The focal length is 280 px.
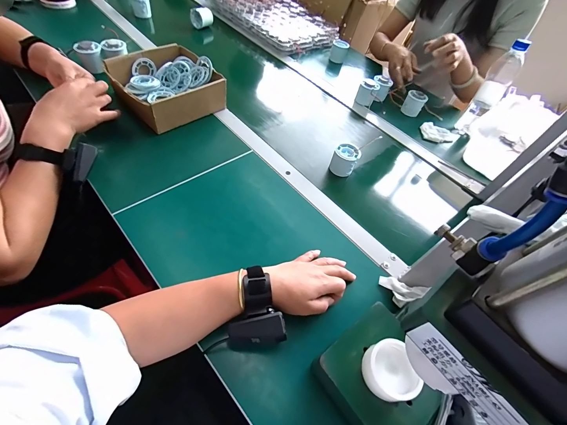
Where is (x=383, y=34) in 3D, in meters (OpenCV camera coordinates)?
(0.367, -0.655, 1.018)

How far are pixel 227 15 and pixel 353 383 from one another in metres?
1.216

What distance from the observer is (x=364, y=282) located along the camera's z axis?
45.8 centimetres

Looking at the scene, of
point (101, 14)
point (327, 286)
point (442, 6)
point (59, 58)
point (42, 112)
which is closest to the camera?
point (327, 286)

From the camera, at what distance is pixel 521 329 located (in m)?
0.147

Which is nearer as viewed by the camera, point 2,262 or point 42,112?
point 2,262

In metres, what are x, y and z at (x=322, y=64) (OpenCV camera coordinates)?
(0.142, -0.544, 1.018)

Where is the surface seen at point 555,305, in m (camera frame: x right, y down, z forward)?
(0.131, 0.045, 0.134)

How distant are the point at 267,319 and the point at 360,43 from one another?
4.091 feet

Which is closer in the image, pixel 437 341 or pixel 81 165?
pixel 437 341

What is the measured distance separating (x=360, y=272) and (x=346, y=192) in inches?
8.01

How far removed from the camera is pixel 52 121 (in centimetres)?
45.9

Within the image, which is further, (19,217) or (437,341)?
(19,217)

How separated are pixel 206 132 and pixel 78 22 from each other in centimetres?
82.7

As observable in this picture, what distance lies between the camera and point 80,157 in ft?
1.501

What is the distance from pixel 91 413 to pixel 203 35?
3.682 feet

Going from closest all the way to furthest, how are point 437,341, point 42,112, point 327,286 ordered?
point 437,341, point 327,286, point 42,112

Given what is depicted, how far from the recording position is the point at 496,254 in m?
0.162

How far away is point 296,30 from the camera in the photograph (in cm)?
97.5

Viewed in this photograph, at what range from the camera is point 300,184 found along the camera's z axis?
0.569m

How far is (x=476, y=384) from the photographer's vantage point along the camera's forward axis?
16.7 cm

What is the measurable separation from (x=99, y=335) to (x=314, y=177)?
0.459m

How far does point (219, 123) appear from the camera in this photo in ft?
2.172
